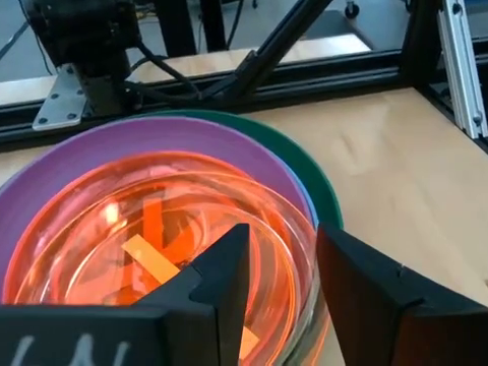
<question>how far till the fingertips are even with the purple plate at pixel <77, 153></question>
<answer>Roughly 12.3 cm.</answer>
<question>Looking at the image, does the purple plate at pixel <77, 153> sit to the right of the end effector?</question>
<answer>No.</answer>
